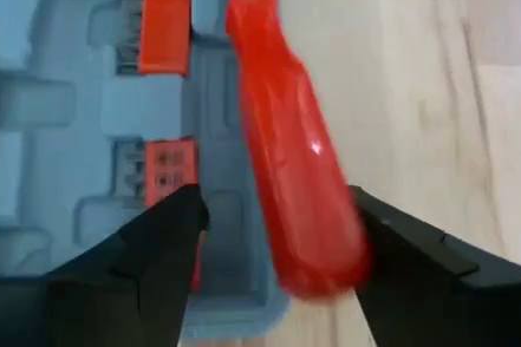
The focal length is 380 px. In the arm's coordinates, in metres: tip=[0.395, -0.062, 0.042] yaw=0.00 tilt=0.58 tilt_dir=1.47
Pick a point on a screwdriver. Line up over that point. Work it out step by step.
Screwdriver: at (293, 177)
Going straight down, the gripper lands at: (273, 204)
Error right in the picture: about 0.000 m
Error up in the picture: about 0.004 m
Picture right, in the arm's axes = (cos(yaw), sin(yaw)) = (cos(0.00), sin(0.00)) = (1.000, 0.000)
Picture up, in the arm's axes = (-sin(yaw), cos(yaw)) = (0.000, 1.000)
Move = error right * picture right + error up * picture up = 0.000 * (1.000, 0.000) + 0.004 * (0.000, 1.000) = (0.000, 0.004) m
Goal = tip + move = (0.395, -0.062) + (0.000, 0.004) = (0.395, -0.058) m
Length of the move = sqrt(0.000^2 + 0.004^2) = 0.004 m
Lined up to begin with (within 0.02 m)? 0.004 < 0.02, so yes
